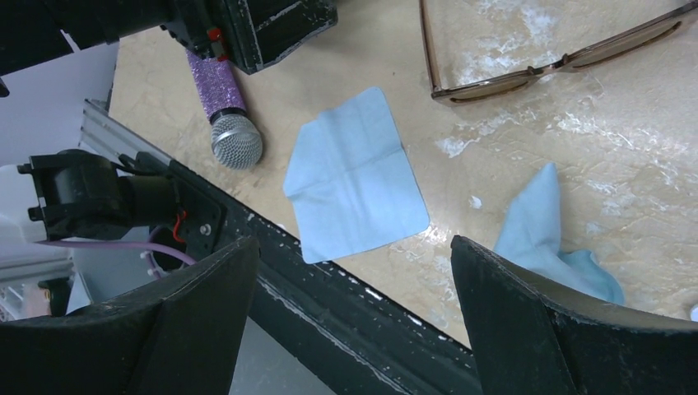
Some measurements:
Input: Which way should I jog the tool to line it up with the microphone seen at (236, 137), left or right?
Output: left
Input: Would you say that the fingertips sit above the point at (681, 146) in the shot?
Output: no
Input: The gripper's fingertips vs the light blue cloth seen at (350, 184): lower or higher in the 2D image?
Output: lower
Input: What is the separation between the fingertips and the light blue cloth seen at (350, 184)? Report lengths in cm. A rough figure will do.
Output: 19 cm
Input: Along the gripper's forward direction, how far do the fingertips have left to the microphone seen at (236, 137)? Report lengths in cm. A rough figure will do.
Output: 20 cm
